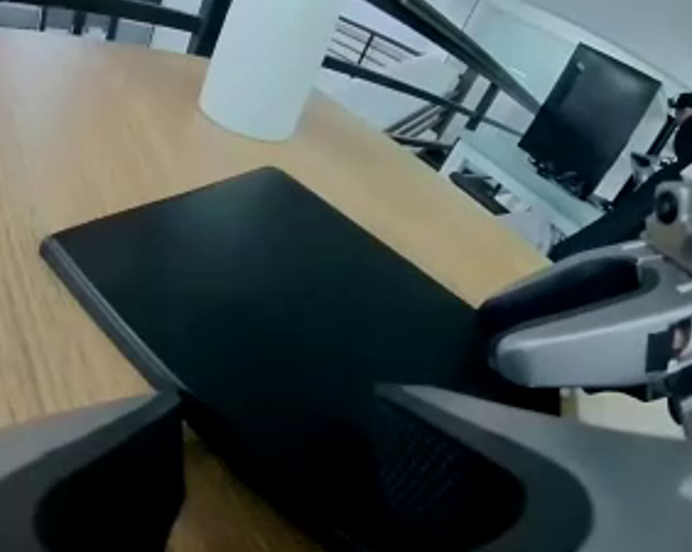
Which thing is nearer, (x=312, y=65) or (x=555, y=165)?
(x=312, y=65)

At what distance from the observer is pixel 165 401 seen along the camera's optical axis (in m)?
0.08

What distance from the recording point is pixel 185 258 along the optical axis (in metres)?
0.12

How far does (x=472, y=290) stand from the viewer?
0.881 ft

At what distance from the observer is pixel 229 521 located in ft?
0.31

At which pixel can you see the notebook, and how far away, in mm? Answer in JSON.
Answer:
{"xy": [266, 305], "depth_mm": 124}

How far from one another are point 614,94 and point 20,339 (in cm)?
158.2

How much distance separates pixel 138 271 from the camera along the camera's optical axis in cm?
10.9

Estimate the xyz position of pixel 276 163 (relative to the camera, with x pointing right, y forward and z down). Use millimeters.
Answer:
(-53, 272, -87)

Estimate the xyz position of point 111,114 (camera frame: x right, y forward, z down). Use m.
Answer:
(-0.162, 0.208, -0.111)

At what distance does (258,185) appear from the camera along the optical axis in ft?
0.52

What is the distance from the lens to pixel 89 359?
4.01 inches

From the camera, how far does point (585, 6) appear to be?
3011 mm

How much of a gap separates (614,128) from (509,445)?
1.48 m

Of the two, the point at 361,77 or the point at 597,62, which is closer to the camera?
the point at 361,77

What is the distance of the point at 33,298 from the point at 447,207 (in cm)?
36.8

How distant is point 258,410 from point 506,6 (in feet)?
17.50

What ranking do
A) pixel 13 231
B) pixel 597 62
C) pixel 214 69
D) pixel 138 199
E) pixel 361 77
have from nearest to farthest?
pixel 13 231, pixel 138 199, pixel 214 69, pixel 361 77, pixel 597 62
